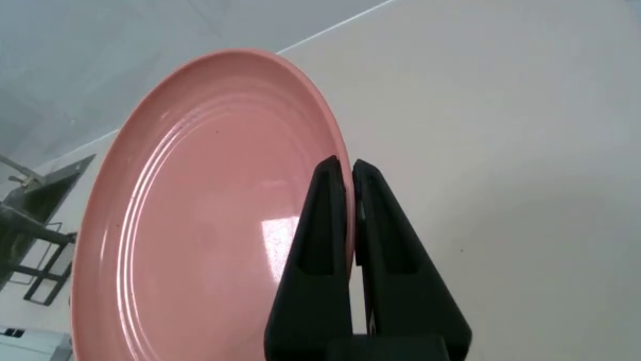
Need depth of the surface at (107, 347) from the camera. Give it in cm.
Answer:
16.3 centimeters
how much further is the surface at (365, 108) than the surface at (559, 73) from the cam
Give it in cm.
Answer:
13.4 centimeters
How far does the surface at (473, 179) lie from the point of view of this shot, in cm?
Answer:
31.6 centimeters
How much larger is the depth of the surface at (35, 308) than that of the pink plate located at (202, 206), in cm?
Answer:
53.3 centimeters
closer one? the surface at (440, 260) / the surface at (257, 315)
Answer:
the surface at (257, 315)
If you stretched a string from the surface at (257, 315) straight to the pink plate located at (202, 206), how long would it be, in cm?
Answer:
5.9 centimeters
